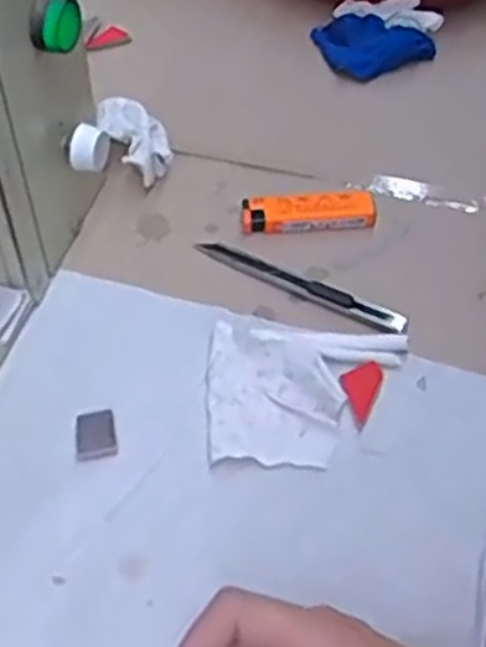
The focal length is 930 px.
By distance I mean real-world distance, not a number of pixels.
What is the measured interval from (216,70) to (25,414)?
47.5 cm

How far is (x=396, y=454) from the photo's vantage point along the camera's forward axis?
1.538 feet

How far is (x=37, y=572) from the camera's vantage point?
0.434 metres

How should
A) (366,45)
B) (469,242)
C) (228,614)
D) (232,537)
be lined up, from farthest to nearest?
1. (366,45)
2. (469,242)
3. (232,537)
4. (228,614)

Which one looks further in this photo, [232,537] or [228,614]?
[232,537]

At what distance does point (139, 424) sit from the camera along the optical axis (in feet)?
1.560

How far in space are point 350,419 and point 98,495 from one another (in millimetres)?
128

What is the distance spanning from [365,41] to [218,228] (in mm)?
196

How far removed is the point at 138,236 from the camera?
557 millimetres

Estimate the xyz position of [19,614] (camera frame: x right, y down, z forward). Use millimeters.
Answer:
(-95, 122, 421)

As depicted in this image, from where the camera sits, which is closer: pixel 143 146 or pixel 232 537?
pixel 232 537

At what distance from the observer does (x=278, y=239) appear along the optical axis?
0.550 m

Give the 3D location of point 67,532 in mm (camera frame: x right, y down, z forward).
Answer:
(-79, 94, 444)

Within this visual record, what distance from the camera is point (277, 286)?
20.85 inches

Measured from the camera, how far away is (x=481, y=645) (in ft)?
1.347

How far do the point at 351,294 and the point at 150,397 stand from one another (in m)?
0.125

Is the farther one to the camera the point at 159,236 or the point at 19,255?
the point at 159,236

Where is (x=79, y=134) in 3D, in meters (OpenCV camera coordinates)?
(-0.089, -0.103, 0.504)

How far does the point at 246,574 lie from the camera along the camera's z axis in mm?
432

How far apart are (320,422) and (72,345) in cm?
13.8

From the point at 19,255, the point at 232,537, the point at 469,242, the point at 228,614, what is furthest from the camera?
the point at 469,242

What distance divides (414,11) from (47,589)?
0.462 m

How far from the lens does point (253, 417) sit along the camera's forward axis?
47.6cm
